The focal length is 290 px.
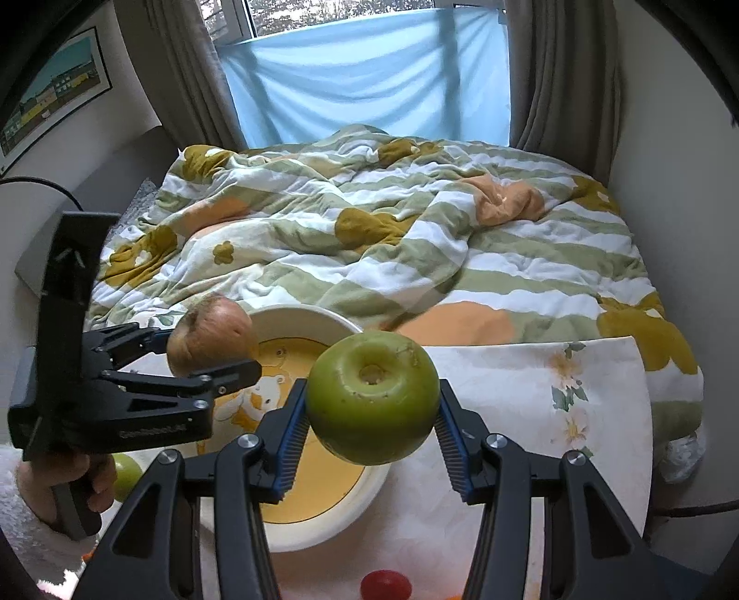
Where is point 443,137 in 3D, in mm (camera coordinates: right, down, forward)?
(337, -816, 1085)

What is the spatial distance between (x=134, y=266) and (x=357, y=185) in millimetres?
802

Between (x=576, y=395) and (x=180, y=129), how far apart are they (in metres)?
1.743

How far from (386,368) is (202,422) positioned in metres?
0.091

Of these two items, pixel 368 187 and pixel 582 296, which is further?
pixel 368 187

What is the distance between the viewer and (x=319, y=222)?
61.8 cm

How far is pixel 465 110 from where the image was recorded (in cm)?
95.7

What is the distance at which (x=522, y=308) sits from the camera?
0.409 meters

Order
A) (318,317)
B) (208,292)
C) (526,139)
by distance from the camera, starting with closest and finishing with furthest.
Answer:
(318,317)
(208,292)
(526,139)

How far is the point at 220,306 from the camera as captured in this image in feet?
0.563

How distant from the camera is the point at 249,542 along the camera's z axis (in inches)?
1.54

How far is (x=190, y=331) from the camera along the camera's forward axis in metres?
0.158

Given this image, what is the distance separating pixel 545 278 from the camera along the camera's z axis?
0.476 m

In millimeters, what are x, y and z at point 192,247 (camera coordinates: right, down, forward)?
(-498, -191, 666)

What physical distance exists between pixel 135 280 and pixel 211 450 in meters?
0.843

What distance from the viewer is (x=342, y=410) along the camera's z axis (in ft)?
0.292

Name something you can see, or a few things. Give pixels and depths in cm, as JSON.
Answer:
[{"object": "green apple", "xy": [373, 397], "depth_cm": 8.9}, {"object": "flowered cloth", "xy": [531, 383], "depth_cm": 20.4}]

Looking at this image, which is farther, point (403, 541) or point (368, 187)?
point (368, 187)
